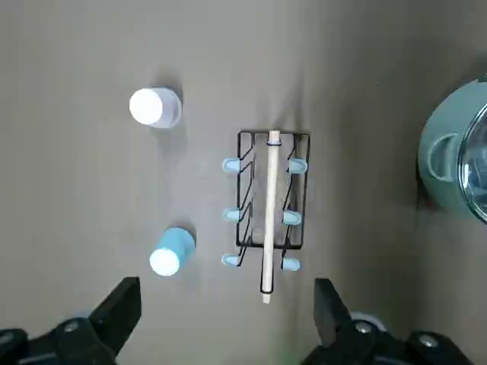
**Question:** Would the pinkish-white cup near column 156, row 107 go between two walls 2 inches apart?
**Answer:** no

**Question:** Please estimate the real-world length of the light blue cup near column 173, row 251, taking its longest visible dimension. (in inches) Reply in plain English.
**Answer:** 4.0 inches, roughly.

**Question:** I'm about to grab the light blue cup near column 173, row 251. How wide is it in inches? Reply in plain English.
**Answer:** Best guess: 2.5 inches.

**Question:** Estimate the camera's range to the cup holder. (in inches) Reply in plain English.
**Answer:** I'd say 15.7 inches.

